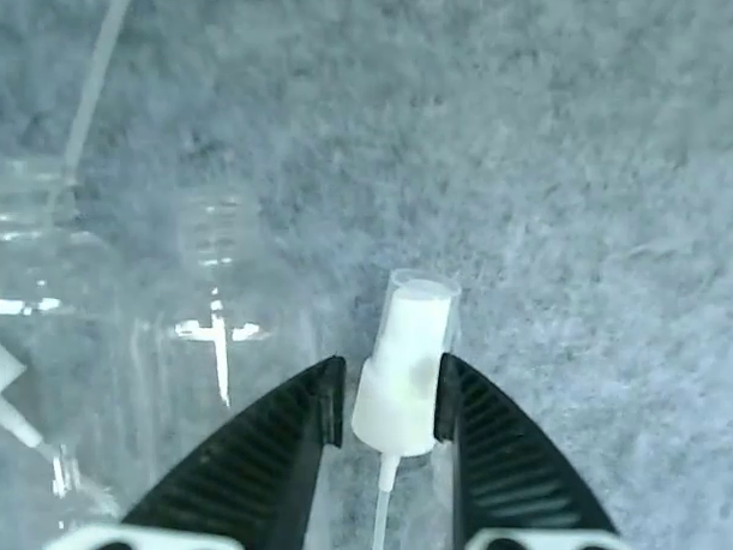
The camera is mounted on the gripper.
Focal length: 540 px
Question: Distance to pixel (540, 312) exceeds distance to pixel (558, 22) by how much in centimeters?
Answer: My estimate is 2.2 cm.

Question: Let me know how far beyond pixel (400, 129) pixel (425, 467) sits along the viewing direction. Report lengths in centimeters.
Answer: 3.0 cm farther.

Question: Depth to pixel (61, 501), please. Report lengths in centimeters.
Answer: Estimated at 16.9 cm.

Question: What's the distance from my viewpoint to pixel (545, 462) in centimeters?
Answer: It's about 9.1 cm away.

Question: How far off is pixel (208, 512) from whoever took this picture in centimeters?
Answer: The camera is 8.1 cm from pixel (208, 512).

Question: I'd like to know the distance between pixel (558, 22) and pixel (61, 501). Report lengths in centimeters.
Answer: They're about 19.1 cm apart.

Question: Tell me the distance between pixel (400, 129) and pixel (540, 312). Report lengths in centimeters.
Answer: Best guess: 5.9 cm.

